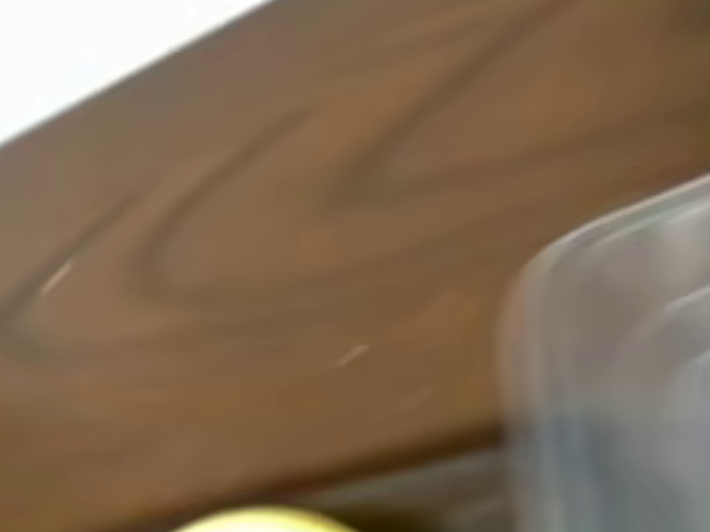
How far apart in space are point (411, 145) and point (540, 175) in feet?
0.19

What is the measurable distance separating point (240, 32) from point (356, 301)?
0.15 m

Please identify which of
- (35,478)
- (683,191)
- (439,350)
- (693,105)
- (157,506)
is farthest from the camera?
(35,478)

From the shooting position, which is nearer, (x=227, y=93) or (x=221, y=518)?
(x=221, y=518)

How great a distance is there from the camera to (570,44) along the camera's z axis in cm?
32.5

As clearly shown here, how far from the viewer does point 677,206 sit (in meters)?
0.17

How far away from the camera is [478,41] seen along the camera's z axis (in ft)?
1.15

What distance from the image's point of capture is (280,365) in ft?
1.17

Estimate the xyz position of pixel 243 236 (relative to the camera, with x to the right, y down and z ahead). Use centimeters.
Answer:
(-4.1, -1.1, 39.1)

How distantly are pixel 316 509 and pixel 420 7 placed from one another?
0.607 ft

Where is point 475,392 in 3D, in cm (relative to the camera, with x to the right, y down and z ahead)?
(3.8, 3.9, 30.3)

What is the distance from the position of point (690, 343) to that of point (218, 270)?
19.6 centimetres

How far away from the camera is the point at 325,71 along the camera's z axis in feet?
1.29

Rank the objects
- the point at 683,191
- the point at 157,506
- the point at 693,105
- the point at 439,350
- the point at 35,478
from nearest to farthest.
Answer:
the point at 683,191 → the point at 693,105 → the point at 439,350 → the point at 157,506 → the point at 35,478

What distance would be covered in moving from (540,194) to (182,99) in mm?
191

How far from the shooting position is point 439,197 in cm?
33.8

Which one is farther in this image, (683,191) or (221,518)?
(221,518)

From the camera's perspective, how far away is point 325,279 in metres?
0.36

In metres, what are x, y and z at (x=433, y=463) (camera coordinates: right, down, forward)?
(0.025, 0.061, 0.303)

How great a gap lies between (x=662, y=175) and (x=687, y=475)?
91mm

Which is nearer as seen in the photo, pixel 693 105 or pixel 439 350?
pixel 693 105

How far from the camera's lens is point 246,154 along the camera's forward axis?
40.6 centimetres

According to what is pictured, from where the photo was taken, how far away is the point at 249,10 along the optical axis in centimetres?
43.5
